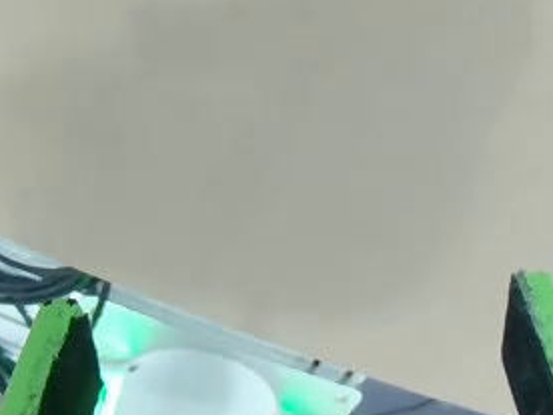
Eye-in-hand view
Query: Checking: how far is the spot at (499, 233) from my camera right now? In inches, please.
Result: The spot at (499, 233) sits about 13.1 in away.
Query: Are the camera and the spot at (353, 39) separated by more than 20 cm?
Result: Yes
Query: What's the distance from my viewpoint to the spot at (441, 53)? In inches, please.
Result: Estimated at 11.2 in.
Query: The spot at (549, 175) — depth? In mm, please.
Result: Around 315 mm.
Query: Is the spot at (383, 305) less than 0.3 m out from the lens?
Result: No
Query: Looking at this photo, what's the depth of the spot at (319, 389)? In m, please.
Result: Approximately 0.593 m.
